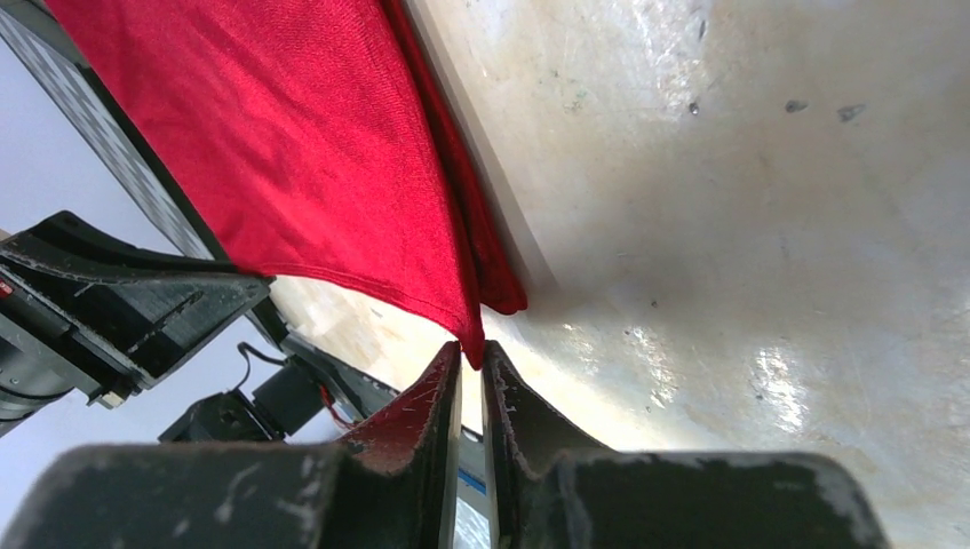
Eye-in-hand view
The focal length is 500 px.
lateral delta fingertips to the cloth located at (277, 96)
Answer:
Measured sideways from the fingers, the position of the cloth is 62 mm left.
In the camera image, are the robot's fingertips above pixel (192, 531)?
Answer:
Yes.
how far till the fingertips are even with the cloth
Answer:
The remaining forward travel before the fingers are even with the cloth is 65 mm.
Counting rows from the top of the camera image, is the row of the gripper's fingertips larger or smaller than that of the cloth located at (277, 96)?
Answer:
The row number is larger for the gripper's fingertips.
